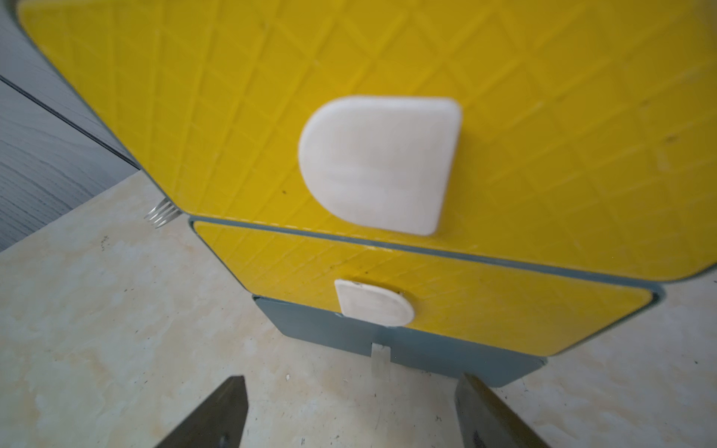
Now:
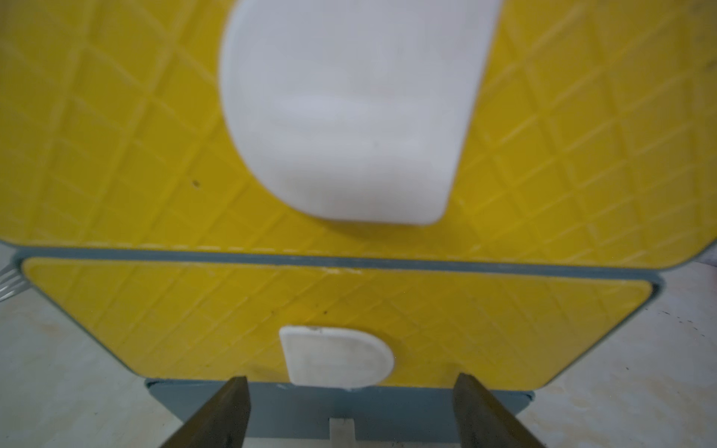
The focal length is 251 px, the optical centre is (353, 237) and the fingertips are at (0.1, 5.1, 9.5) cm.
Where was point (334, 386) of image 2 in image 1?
[372, 322]
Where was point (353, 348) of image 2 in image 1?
[384, 300]
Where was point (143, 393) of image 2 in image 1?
[251, 302]
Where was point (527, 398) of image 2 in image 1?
[539, 362]
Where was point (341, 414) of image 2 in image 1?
[382, 341]
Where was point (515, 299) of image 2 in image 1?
[516, 285]
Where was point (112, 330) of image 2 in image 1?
[236, 263]
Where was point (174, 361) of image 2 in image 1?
[269, 287]
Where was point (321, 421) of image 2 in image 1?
[366, 343]
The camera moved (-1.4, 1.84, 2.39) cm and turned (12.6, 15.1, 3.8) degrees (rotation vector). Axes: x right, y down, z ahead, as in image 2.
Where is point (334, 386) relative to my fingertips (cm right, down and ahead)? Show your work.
In image 1: (372, 322)
Lens distortion: small
With the camera's turn undone = (372, 322) rotated by (-12.6, -15.1, -3.8) degrees = (312, 392)
Parallax in x = 312 - 334 = -22 px
Pixels from centre = 312 - 353 = -41 px
Depth = (focal length · move right - pixels from centre · move ahead) / parallax = (251 · (-1.4) - (-41) · 2.39) / (-22) = (-351.4 - (-97.99)) / (-22) = -253.41 / (-22) = 11.5 cm
Right of the camera ≈ -0.9 cm
Down from the camera ≈ 6.4 cm
From the fingertips = (right, down, depth) - fingertips = (-0.9, 6.4, 11.5) - (0.1, 5.1, 9.5) = (-1.0, 1.3, 2.0) cm
Between the fingers? no
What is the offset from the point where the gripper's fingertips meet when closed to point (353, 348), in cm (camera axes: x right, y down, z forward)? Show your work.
In image 1: (384, 300)
Lens distortion: small
With the camera's turn undone = (384, 300) rotated by (-12.6, -15.1, -3.8) degrees = (323, 363)
Parallax in x = 323 - 353 = -30 px
Pixels from centre = 323 - 353 = -30 px
Depth = (focal length · move right - pixels from centre · move ahead) / parallax = (251 · (-1.4) - (-30) · 2.39) / (-30) = (-351.4 - (-71.7)) / (-30) = -279.7 / (-30) = 9.3 cm
Right of the camera ≈ 0.0 cm
Down from the camera ≈ 3.8 cm
From the fingertips = (right, down, depth) - fingertips = (0.0, 3.8, 9.3) - (0.1, 5.1, 9.5) = (-0.1, -1.3, -0.2) cm
Between the fingers? maybe
